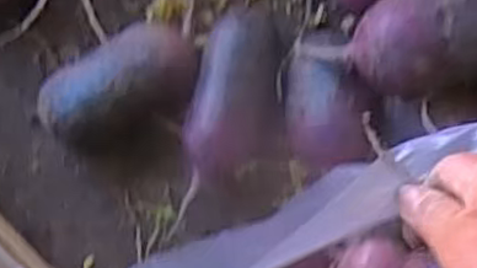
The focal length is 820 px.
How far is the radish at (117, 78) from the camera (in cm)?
59.6
